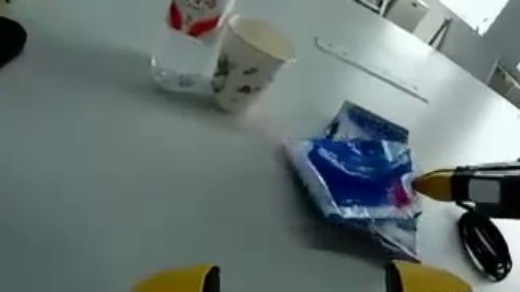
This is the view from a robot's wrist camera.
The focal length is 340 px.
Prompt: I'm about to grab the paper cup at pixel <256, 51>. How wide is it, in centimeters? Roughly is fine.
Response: about 6 cm

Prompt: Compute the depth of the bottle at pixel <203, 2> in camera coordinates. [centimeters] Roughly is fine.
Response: about 26 cm

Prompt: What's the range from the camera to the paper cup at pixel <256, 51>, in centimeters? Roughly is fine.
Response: about 28 cm

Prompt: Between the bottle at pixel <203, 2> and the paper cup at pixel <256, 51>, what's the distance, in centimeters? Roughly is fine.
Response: about 6 cm

